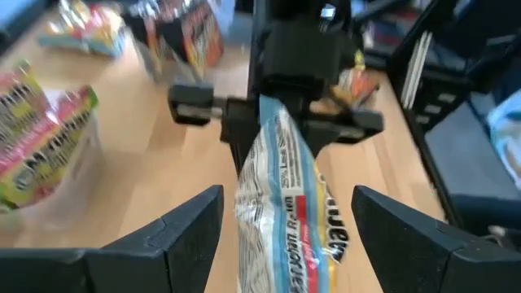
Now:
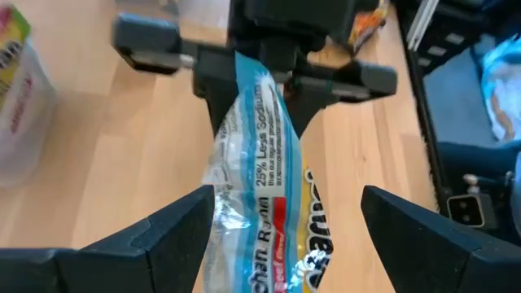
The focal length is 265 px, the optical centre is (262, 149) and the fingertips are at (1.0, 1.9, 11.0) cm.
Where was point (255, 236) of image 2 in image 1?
[285, 226]
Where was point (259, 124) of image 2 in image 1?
[280, 143]
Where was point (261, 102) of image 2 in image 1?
[280, 127]
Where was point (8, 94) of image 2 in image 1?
[74, 150]
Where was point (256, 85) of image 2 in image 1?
[275, 116]
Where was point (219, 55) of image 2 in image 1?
[242, 106]
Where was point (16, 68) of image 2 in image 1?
[83, 130]
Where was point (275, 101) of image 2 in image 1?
[291, 126]
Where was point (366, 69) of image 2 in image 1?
[357, 113]
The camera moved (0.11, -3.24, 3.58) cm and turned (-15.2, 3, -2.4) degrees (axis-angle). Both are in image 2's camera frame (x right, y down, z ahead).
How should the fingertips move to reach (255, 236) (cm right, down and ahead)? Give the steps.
Match in image 1: (285, 226)
Lens distortion: small
Without the rotation = (285, 226) rotated by (15.2, -3, 2.4) degrees = (269, 154)
Parallax in y = 154 − 236 = -82 px
Pixels from centre = 154 − 149 = 5 px
Depth = (focal length × move down − pixels from centre × move ahead) / parallax = (265 × (-3.24) − 5 × 3.58) / (-82) = (-858.6 − 17.9) / (-82) = -876.5 / (-82) = 10.7 cm
Right of the camera = (x − centre x) × depth / focal length = (255 − 262) × 10.7 / 265 = -0.3 cm
Down from the camera = (y − centre y) × depth / focal length = (236 − 149) × 10.7 / 265 = 3.5 cm
From the fingertips = (right, down, depth) − fingertips = (-0.3, 3.5, 10.7) − (1.0, 1.9, 11.0) = (-1.3, 1.6, -0.3) cm
Between the fingers? maybe
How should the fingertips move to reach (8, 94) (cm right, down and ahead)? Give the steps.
Match in image 1: (74, 150)
Lens distortion: small
Without the rotation = (74, 150) rotated by (15.2, -3, 2.4) degrees = (46, 68)
Parallax in x = 46 − 8 = 38 px
Pixels from centre = 46 − 262 = -216 px
Depth = (focal length × move right − pixels from centre × move ahead) / parallax = (265 × 0.11 − (-216) × 3.58) / 38 = (29.15 − (-773.28)) / 38 = 802.43 / 38 = 21.1 cm
Right of the camera ≈ -20.5 cm
Down from the camera ≈ -4.5 cm
From the fingertips = (right, down, depth) − fingertips = (-20.5, -4.5, 21.1) − (1.0, 1.9, 11.0) = (-21.5, -6.4, 10.1) cm
Between the fingers? no
